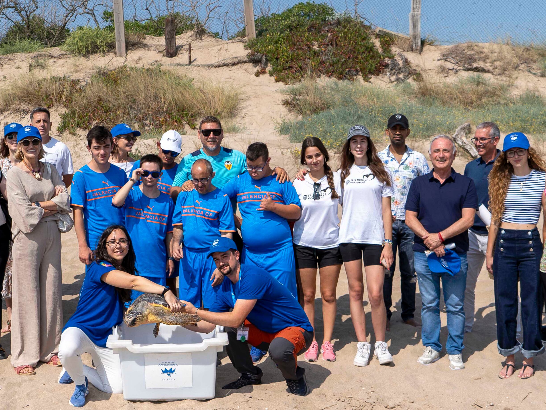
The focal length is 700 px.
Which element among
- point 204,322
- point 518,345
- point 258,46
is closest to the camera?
point 204,322

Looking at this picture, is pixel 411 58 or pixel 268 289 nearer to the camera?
pixel 268 289

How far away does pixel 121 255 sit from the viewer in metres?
4.90

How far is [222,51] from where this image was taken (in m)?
16.0

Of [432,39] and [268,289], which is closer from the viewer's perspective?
[268,289]

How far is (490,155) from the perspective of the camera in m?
6.08

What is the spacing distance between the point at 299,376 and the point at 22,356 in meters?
2.18

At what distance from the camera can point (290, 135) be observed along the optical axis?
11549mm

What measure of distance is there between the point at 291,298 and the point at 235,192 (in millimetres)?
1072

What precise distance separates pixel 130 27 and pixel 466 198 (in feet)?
43.4

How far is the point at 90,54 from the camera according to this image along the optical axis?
1584 cm

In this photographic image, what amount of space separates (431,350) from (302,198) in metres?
1.61

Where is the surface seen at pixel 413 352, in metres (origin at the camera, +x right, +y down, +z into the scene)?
(1.18, 1.25, 5.97)

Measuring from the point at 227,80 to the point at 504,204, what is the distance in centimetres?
994

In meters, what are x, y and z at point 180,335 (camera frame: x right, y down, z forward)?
(-0.67, 0.95, 5.00)

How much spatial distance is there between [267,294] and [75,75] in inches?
437

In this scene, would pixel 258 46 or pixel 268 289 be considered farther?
pixel 258 46

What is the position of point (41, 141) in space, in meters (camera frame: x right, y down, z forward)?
(-1.97, -0.54, 5.83)

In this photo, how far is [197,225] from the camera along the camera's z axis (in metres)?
5.33

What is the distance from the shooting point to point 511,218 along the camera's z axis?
5.33 meters

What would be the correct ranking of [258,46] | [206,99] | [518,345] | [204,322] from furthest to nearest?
[258,46] → [206,99] → [518,345] → [204,322]

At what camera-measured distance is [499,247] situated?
5.41 metres

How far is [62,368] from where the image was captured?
534 centimetres
